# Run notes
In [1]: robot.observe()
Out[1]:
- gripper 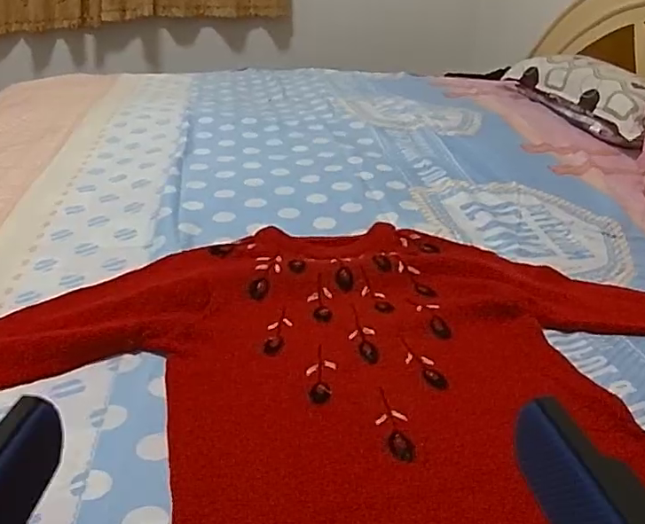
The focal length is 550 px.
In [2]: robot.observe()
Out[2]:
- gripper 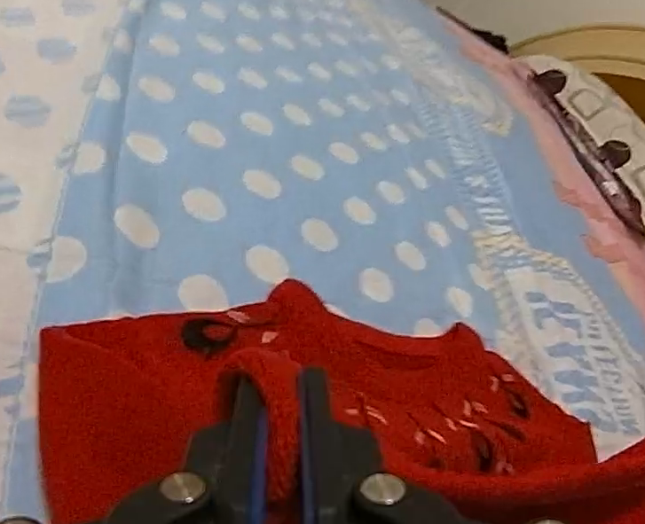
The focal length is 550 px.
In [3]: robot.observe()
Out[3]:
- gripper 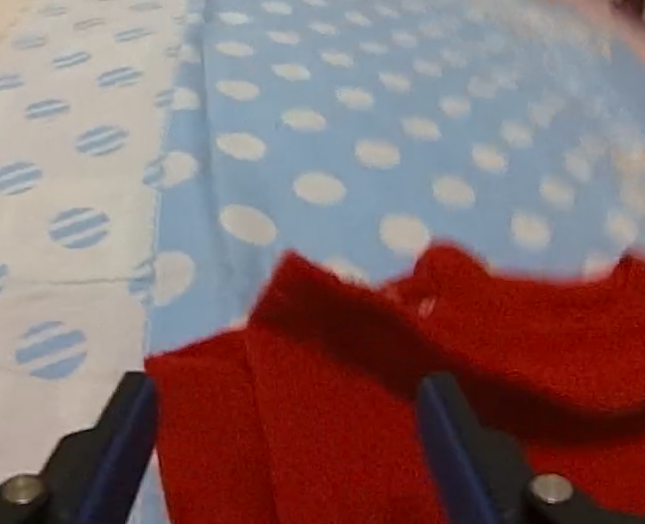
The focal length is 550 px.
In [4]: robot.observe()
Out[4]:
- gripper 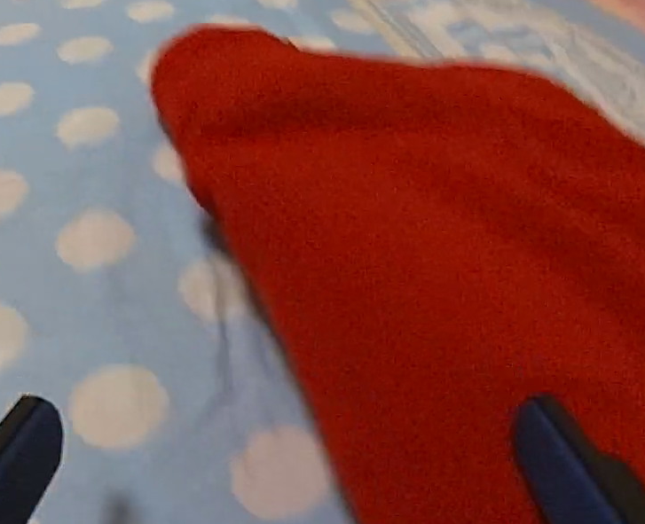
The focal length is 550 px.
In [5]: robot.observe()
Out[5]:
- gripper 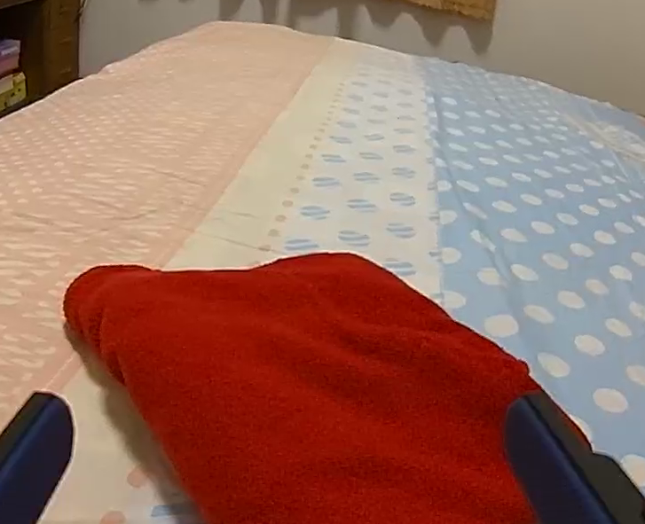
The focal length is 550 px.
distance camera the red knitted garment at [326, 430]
20.9 cm.
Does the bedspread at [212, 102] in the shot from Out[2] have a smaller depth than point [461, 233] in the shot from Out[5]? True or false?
True.
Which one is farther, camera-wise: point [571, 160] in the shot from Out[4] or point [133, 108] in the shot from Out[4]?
Point [133, 108] in the shot from Out[4].
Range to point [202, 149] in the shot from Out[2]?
37.1 cm.
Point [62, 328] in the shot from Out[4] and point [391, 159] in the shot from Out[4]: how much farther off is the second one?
3.1 cm.
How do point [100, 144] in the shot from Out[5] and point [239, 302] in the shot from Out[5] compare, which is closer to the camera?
Point [239, 302] in the shot from Out[5].
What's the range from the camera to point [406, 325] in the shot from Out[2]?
38.1 cm.
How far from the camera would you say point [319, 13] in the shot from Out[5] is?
214.4 cm.
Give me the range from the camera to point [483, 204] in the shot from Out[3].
34.1 cm.
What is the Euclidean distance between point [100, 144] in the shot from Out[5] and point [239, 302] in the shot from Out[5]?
41.4 cm.
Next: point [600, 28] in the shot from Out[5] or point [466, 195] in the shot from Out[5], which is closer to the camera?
Point [466, 195] in the shot from Out[5].
